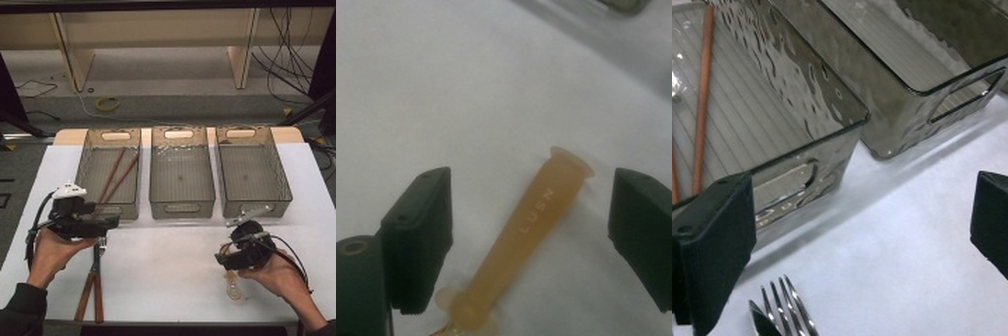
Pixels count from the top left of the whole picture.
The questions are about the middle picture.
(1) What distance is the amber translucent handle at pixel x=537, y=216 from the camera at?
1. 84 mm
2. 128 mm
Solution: 2
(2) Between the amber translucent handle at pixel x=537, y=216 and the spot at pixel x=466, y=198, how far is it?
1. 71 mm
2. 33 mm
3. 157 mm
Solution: 2
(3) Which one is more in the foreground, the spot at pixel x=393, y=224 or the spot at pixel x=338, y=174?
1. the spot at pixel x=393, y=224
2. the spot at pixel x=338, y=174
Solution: 1
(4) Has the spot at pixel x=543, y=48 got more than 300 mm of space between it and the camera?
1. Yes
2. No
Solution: 2
